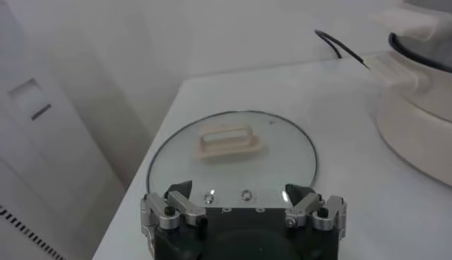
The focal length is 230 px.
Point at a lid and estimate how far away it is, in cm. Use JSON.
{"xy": [242, 152], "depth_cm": 40.0}
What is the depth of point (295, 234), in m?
0.142
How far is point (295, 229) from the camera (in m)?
0.147
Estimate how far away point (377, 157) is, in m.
0.354
